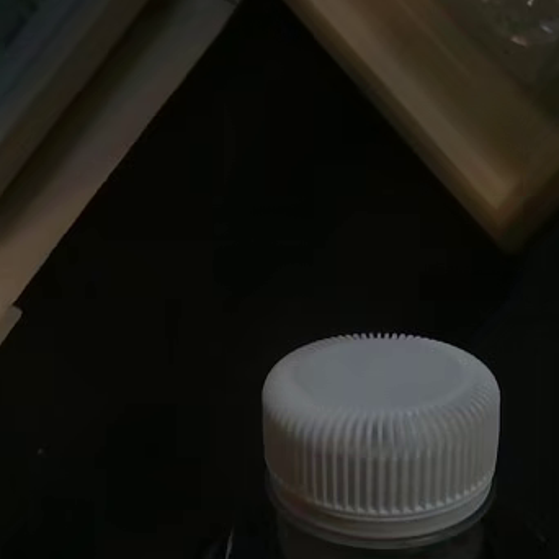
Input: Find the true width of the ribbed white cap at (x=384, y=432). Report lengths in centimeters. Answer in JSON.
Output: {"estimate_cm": 2.7}
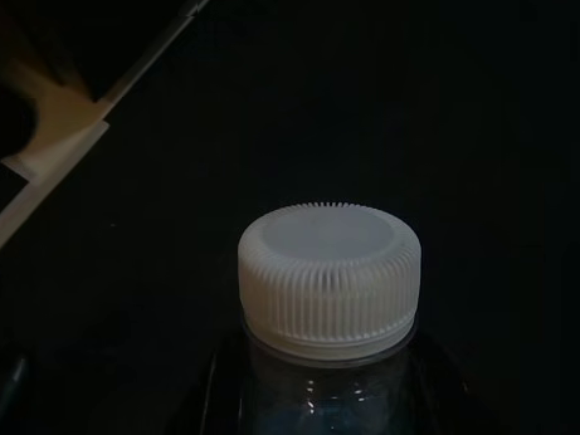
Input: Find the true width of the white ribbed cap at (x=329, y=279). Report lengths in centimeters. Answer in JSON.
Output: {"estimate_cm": 2.7}
